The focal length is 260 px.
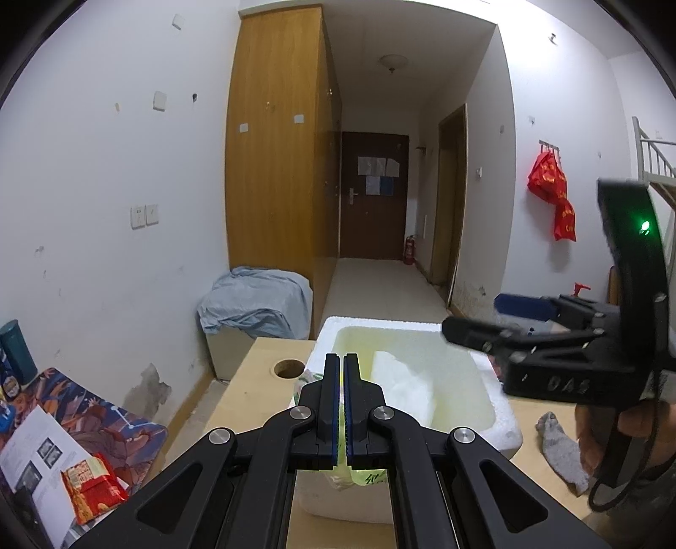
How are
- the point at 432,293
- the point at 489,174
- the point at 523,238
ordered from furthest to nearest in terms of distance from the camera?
the point at 432,293
the point at 489,174
the point at 523,238

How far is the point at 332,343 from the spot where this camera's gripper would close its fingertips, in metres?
0.130

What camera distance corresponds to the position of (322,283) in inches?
84.80

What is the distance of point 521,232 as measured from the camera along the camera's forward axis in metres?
1.354

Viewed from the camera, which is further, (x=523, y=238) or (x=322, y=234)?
(x=322, y=234)

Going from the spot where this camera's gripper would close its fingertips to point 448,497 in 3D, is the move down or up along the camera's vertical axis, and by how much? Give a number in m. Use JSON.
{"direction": "down", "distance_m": 0.026}

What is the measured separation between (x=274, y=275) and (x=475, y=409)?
149.7cm

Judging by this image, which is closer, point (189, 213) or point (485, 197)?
point (189, 213)

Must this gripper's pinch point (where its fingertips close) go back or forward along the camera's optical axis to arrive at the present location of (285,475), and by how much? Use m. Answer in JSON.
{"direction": "back", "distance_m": 0.075}

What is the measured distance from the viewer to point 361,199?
382.5cm

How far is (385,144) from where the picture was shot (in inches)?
137.18

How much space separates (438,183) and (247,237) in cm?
225.1

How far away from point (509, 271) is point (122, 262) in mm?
2064

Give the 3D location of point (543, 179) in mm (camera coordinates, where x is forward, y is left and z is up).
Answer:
(1100, -1241, 699)

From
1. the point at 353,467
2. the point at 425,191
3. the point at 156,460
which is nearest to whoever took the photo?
the point at 353,467

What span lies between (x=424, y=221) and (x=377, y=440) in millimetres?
3613

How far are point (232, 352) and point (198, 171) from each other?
101.1 centimetres

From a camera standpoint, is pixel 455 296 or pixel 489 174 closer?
pixel 489 174

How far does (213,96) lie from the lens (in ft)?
3.496

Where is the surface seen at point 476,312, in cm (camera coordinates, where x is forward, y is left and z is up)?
(187.5, -109.1, -14.8)

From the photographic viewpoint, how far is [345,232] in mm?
4032

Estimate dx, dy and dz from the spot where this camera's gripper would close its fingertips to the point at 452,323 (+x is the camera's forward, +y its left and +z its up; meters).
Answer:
(0.018, -0.069, 0.017)

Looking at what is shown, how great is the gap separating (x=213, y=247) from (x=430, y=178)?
278.6 centimetres

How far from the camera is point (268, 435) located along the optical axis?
0.068m

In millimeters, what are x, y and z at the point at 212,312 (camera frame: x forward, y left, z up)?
(1245, 663, -97)

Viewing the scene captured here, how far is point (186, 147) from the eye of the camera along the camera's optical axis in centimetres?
98.9

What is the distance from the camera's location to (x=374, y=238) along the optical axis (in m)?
4.042
